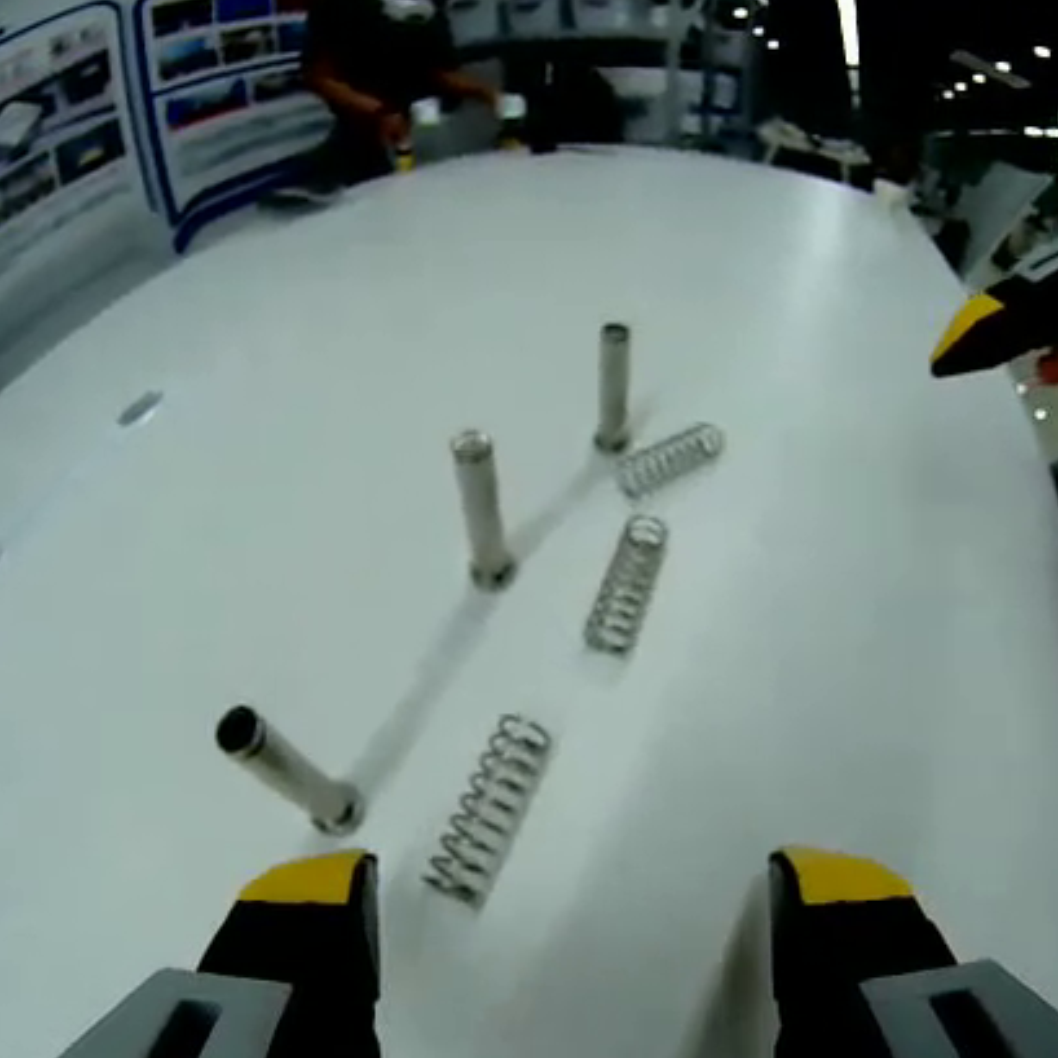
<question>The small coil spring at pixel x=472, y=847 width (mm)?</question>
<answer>About 18 mm, judging by the image.</answer>
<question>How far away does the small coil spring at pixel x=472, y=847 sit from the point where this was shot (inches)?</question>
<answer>The small coil spring at pixel x=472, y=847 sits about 5.3 in away.</answer>
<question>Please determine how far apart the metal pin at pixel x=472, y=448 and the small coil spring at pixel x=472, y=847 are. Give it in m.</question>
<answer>~0.109 m</answer>
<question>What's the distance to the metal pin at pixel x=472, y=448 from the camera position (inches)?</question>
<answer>The depth is 5.8 in.</answer>
